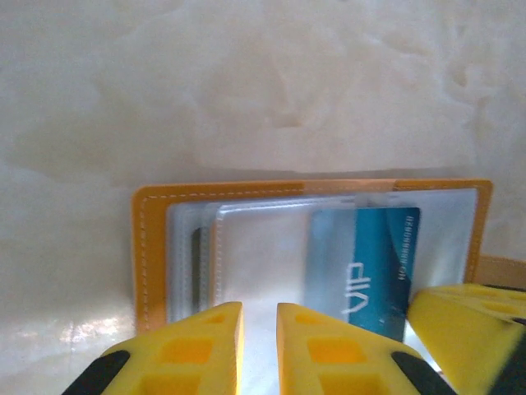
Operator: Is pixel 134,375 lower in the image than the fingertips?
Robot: Yes.
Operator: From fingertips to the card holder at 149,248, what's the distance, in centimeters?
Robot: 3.9 centimeters, roughly.
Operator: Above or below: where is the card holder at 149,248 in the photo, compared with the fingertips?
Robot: In the photo, the card holder at 149,248 is above the fingertips.
